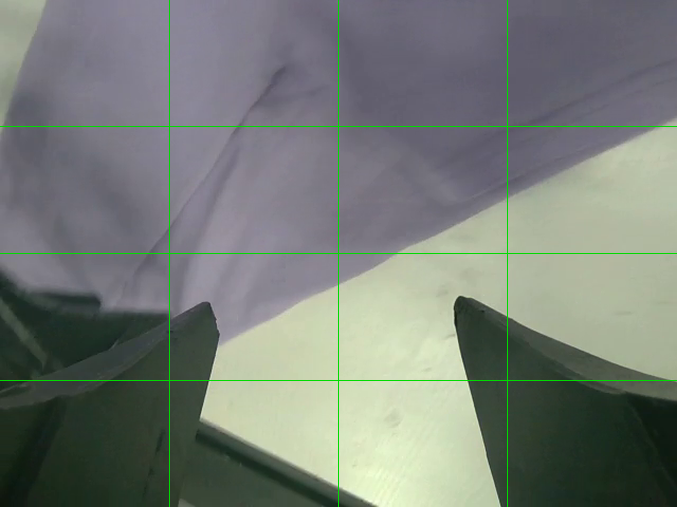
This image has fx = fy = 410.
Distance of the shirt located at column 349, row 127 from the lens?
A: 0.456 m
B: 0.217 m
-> B
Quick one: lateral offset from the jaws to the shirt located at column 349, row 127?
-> Right by 0.008 m.
